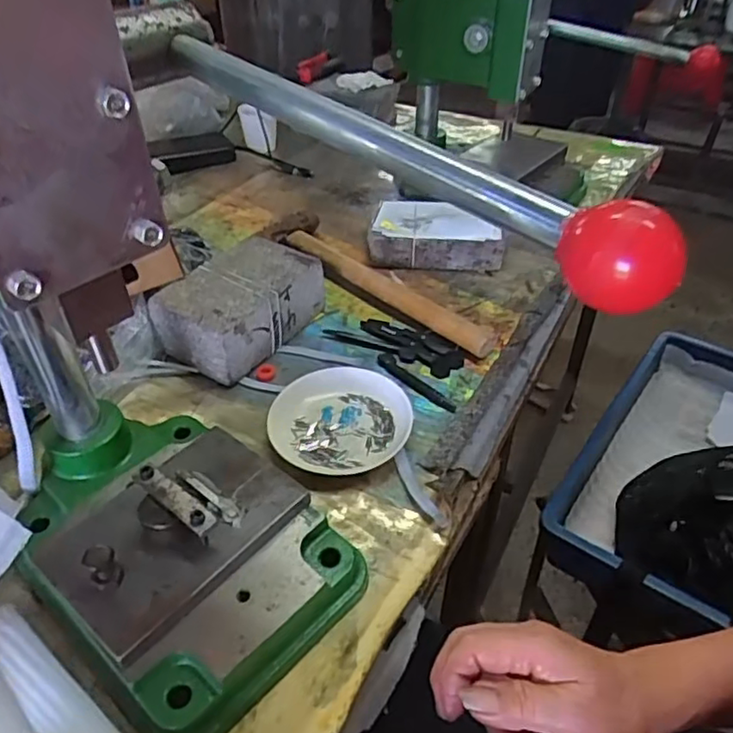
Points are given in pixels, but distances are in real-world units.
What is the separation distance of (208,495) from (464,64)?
585 millimetres

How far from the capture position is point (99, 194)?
25.5 cm

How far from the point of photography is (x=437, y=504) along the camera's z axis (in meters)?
0.466

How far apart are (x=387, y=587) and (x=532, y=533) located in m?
0.753

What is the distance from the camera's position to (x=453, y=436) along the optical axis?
1.686 feet

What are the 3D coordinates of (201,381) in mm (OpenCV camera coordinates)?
(-153, 14, 584)

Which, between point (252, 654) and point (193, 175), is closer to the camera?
point (252, 654)

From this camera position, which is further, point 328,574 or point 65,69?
point 328,574

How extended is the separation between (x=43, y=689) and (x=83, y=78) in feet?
1.078

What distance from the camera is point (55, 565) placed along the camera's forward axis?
393mm

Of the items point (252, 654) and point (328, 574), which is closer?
point (252, 654)

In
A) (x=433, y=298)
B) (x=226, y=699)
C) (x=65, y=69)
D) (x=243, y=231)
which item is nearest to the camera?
(x=65, y=69)

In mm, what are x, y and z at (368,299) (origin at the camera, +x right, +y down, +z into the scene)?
(2, -70, 662)

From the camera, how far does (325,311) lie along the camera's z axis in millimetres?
653

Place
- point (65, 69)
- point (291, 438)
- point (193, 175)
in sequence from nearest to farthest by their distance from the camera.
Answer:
point (65, 69) < point (291, 438) < point (193, 175)

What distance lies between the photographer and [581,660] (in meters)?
0.321

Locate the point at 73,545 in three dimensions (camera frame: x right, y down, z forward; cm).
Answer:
(-18.8, 11.5, 40.4)

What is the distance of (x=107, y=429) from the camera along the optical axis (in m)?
0.468

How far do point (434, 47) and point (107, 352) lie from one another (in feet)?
1.892

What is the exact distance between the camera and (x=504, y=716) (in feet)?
1.024

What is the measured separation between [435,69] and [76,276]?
0.595 meters

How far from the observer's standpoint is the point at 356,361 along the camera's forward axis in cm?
59.7

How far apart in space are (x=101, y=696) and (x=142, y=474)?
0.131 meters
